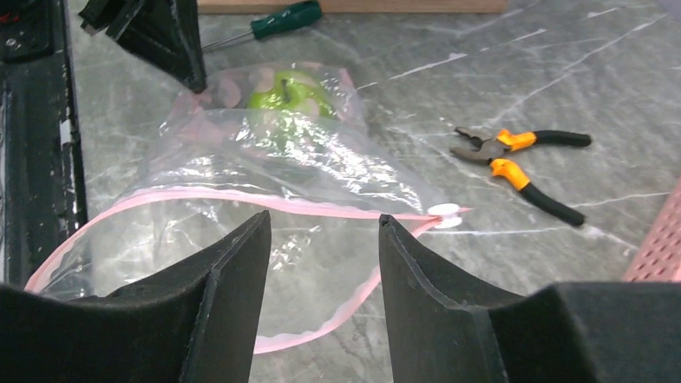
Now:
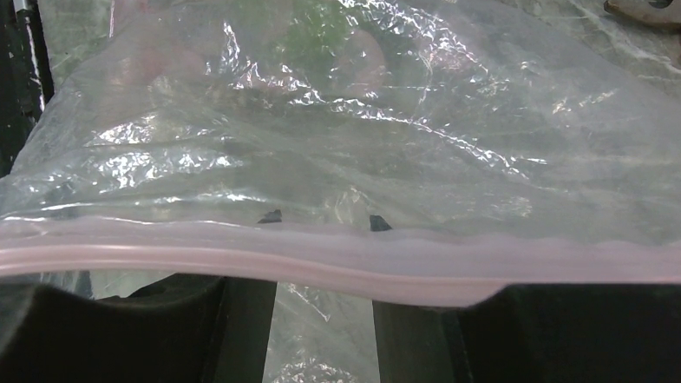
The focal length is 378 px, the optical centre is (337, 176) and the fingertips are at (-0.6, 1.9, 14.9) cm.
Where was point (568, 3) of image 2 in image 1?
[432, 148]
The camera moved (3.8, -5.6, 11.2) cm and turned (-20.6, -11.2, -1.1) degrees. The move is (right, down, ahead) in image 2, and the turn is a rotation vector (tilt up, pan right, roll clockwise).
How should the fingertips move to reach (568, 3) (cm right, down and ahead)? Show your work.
Same point in image 1: (432, 148)
Lens distortion: small
Without the rotation = (432, 148) rotated by (20.6, 11.2, 1.1) degrees = (533, -5)
Parallax in x = 533 − 568 = -35 px
Pixels from centre = 533 − 337 = 196 px
Depth = (focal length × move right − pixels from centre × move ahead) / parallax = (378 × 3.8 − 196 × 11.2) / (-35) = (1436.4 − 2195.2) / (-35) = -758.8 / (-35) = 21.7 cm
Right of the camera ≈ 13.5 cm
Down from the camera ≈ -10.1 cm
Offset = (right, down, depth) − fingertips = (13.5, -10.1, 21.7) − (-0.6, 1.9, 14.9) = (14.1, -12.0, 6.8) cm
Between the fingers? no
